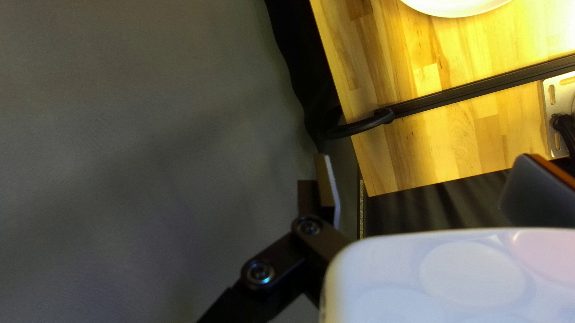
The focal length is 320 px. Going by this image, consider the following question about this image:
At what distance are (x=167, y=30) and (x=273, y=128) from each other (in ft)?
0.671

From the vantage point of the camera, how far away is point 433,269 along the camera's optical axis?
2.77 inches

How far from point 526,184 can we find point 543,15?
1.437ft

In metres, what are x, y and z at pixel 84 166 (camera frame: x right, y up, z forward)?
(-0.153, 0.002, 0.243)

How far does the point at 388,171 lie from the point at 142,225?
0.421 meters

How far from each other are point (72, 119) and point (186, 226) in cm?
13.4

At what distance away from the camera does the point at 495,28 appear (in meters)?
0.448

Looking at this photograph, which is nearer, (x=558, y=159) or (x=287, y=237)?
(x=287, y=237)

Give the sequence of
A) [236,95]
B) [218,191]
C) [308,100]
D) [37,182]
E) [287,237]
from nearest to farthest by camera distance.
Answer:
[287,237]
[37,182]
[218,191]
[236,95]
[308,100]

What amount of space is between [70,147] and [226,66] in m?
0.242

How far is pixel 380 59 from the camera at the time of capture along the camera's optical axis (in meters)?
0.495

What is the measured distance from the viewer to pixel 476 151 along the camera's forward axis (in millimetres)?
519

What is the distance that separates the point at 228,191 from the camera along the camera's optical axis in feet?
1.242

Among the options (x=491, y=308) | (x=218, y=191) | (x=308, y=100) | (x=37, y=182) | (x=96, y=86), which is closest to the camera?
(x=491, y=308)

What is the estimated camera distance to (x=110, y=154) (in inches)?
10.33

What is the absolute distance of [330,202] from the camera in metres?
0.110

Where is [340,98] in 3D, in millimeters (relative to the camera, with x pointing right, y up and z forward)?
(89, 115, 528)

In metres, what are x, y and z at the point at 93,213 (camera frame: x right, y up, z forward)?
(-0.145, -0.034, 0.241)

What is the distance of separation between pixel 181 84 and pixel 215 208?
0.141m

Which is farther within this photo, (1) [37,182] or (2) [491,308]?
(1) [37,182]

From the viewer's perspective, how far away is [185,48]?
1.210 ft

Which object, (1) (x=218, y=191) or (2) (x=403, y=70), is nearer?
(1) (x=218, y=191)

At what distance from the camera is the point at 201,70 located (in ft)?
1.261
